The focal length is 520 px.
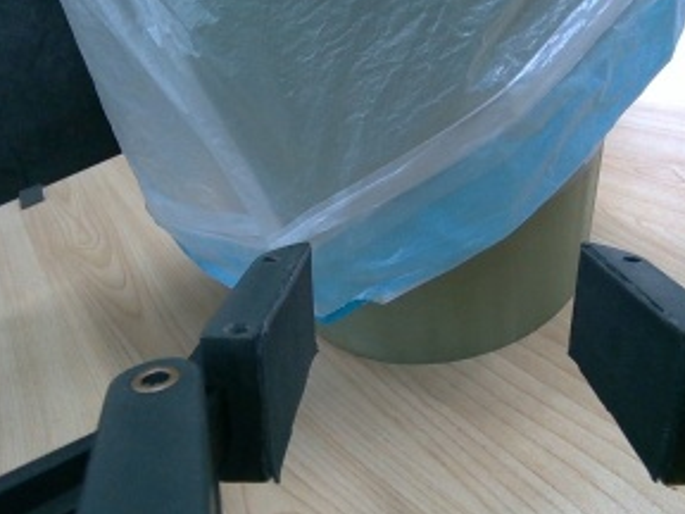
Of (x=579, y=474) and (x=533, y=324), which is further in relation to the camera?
(x=533, y=324)

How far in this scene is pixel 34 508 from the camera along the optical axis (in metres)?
0.066

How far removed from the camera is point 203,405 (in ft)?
0.213

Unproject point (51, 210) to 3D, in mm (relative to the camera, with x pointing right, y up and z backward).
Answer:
(-259, 42, -491)

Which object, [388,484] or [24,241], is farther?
[24,241]

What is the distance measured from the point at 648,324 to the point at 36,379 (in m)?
0.313

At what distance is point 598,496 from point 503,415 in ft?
0.147

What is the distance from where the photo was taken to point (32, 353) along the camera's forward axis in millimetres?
320

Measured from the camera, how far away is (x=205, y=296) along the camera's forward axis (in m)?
0.321

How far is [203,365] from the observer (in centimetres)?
7.4

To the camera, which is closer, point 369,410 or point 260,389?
point 260,389

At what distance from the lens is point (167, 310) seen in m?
0.319

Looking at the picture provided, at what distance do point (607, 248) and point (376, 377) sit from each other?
154 mm

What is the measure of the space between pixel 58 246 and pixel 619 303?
0.436 meters

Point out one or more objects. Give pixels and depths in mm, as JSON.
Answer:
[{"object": "bin", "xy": [479, 298], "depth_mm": 209}]

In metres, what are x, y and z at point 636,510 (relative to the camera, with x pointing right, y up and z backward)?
(0.096, -0.083, -0.160)

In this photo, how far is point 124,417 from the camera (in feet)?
0.208

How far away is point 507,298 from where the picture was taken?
0.213 metres
